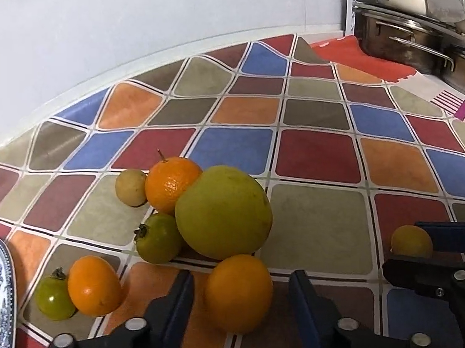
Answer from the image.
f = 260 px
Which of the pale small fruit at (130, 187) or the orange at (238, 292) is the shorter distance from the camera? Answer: the orange
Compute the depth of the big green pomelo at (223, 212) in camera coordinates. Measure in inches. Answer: 4.6 inches
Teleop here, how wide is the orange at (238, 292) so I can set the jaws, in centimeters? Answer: 3.1 centimeters
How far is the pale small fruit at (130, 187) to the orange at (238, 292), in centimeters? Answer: 11.3 centimeters
